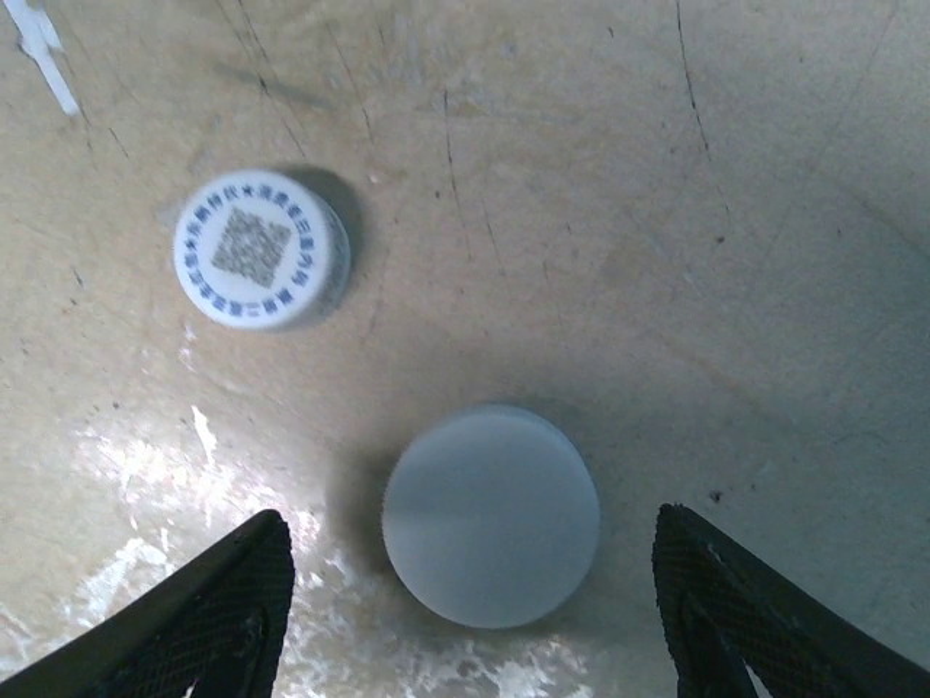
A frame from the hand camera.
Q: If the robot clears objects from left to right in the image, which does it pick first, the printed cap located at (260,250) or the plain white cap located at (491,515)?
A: The printed cap.
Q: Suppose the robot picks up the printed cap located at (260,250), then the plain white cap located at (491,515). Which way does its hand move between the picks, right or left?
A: Right.
